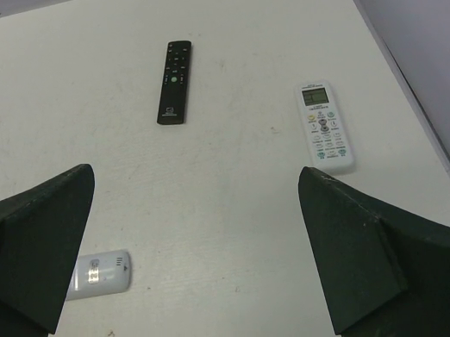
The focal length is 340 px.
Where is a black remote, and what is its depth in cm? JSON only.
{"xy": [171, 111], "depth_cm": 48.7}
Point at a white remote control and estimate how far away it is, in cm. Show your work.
Pixel: (330, 150)
Edge pixels: (306, 133), (341, 123)
Size in pixels = sqrt((341 - 306)^2 + (133 - 123)^2) = 36 px
Physical size: about 4.7 cm
Depth = focal length * physical size / size in pixels = 340 * 4.7 / 36 = 44.4 cm
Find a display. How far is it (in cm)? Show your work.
Pixel: (313, 96)
Edge pixels: (303, 98), (326, 95)
Size in pixels = sqrt((326 - 303)^2 + (98 - 95)^2) = 23 px
Physical size: about 3.1 cm
Depth = focal length * physical size / size in pixels = 340 * 3.1 / 23 = 45.8 cm
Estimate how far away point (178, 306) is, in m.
0.376
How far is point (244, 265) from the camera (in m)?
0.385
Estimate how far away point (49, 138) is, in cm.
51.6
